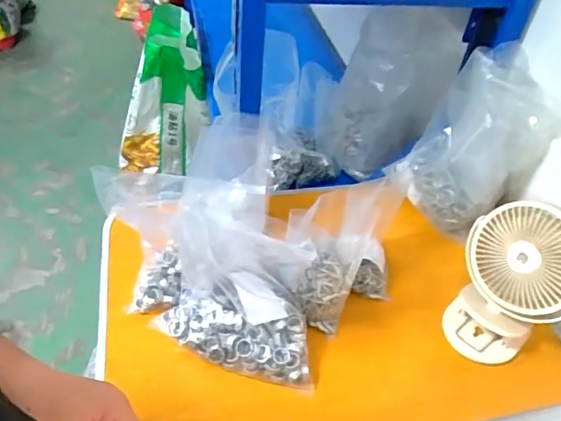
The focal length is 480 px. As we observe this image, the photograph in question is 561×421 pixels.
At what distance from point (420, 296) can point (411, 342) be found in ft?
0.238

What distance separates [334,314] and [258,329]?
0.107 metres

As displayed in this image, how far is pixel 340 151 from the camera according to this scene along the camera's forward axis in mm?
1016

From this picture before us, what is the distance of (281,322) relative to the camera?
1.925ft

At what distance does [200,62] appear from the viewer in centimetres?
124.4

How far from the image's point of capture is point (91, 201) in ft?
5.353

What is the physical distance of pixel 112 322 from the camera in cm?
61.2

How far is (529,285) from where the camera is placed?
576 millimetres

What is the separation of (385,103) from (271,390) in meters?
0.566

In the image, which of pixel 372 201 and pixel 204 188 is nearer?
pixel 204 188

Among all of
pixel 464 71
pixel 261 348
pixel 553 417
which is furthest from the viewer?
pixel 464 71

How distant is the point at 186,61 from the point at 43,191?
895 mm

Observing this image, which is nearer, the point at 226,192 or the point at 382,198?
the point at 226,192

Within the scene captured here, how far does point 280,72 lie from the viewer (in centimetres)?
98.5

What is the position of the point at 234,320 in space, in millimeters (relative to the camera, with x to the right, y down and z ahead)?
(-54, 130, 571)

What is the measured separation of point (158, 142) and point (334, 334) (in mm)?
991

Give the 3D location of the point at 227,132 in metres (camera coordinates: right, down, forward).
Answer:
(-0.073, -0.105, 0.654)

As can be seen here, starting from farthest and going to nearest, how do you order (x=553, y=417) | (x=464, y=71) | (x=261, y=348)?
1. (x=464, y=71)
2. (x=261, y=348)
3. (x=553, y=417)

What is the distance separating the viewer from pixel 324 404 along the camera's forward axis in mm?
561

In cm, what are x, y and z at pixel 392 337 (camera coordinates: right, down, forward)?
(14.6, 16.6, 63.3)

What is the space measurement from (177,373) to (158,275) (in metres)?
0.128

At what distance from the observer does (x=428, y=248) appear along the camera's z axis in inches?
28.84
